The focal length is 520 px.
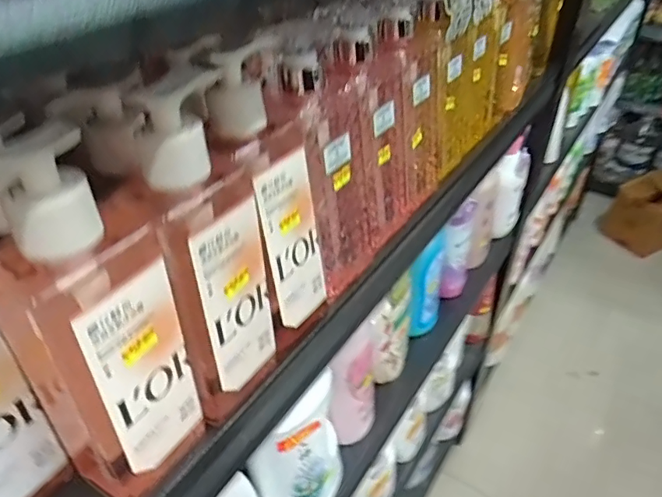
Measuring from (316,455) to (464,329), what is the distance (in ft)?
2.489

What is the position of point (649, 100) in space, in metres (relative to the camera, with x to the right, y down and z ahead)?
(1.463, -0.679, 2.404)

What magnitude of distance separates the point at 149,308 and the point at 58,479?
0.502 feet

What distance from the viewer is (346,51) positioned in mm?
418

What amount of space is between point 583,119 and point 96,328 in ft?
5.393

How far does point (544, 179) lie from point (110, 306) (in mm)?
1263

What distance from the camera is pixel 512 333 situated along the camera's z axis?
69.89 inches

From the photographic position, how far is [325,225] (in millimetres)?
414

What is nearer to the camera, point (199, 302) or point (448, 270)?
point (199, 302)

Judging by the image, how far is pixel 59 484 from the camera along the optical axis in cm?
32.8

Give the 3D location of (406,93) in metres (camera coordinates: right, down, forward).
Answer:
(0.070, -0.144, 0.485)

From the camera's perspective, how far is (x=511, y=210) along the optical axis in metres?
1.044

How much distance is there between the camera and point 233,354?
0.336 meters

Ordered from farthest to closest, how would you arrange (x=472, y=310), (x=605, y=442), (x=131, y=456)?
(x=605, y=442) > (x=472, y=310) > (x=131, y=456)

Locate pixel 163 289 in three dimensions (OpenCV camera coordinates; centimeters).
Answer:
(-8.7, 2.1, 27.1)

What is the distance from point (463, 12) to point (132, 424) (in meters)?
0.485

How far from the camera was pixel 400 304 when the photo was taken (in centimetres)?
73.1

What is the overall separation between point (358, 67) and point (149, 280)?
0.865 ft

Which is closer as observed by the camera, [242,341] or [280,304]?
[242,341]

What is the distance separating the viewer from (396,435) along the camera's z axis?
38.87 inches

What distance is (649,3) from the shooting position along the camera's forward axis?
1901mm

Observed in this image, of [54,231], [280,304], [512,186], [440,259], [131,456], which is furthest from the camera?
[512,186]

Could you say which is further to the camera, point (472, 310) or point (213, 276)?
point (472, 310)
